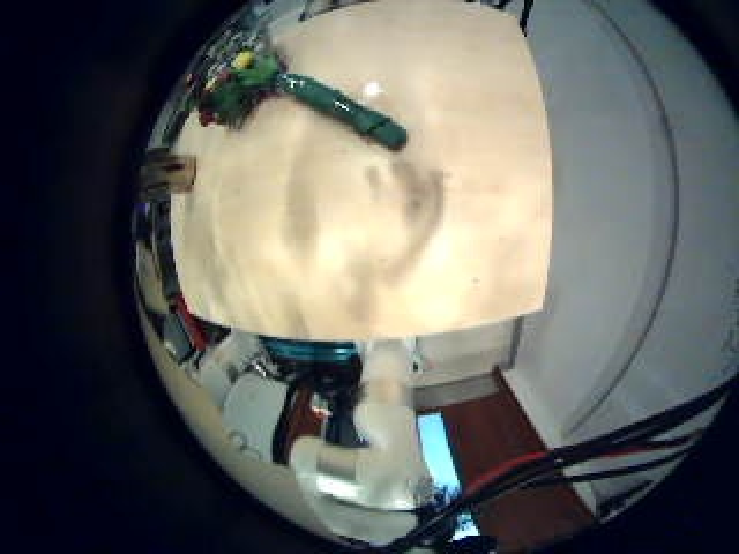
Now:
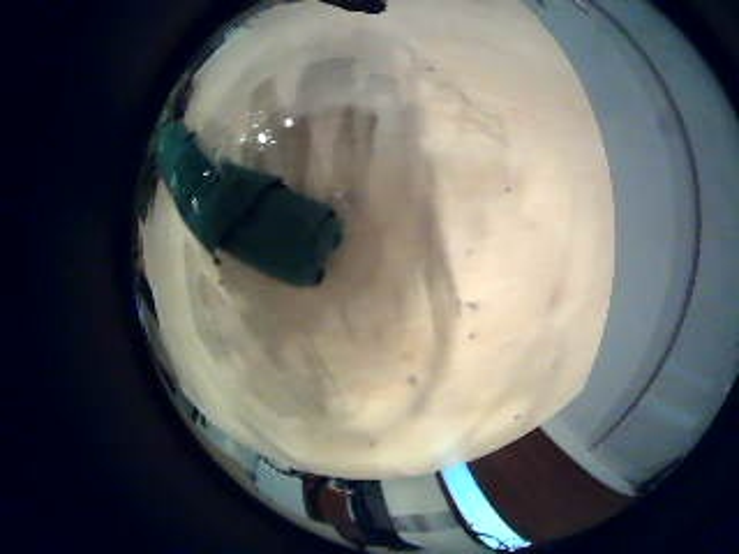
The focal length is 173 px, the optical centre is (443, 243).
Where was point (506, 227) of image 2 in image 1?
[464, 152]
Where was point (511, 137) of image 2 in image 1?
[472, 120]
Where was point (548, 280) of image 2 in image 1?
[486, 181]
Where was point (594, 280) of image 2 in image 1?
[527, 199]
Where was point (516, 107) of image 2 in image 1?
[478, 107]
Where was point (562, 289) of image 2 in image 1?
[496, 190]
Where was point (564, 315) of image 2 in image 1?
[500, 207]
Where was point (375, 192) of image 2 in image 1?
[419, 133]
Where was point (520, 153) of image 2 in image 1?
[476, 126]
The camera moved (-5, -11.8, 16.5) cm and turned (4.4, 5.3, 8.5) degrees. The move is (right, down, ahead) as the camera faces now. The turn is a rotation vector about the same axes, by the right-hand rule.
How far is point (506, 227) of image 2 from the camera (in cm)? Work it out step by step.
In image 1: (464, 152)
Lens distortion: too large to triangulate
Depth ≈ 10.3 cm
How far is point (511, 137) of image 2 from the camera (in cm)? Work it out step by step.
In image 1: (472, 120)
Lens distortion: too large to triangulate
Depth ≈ 9.9 cm
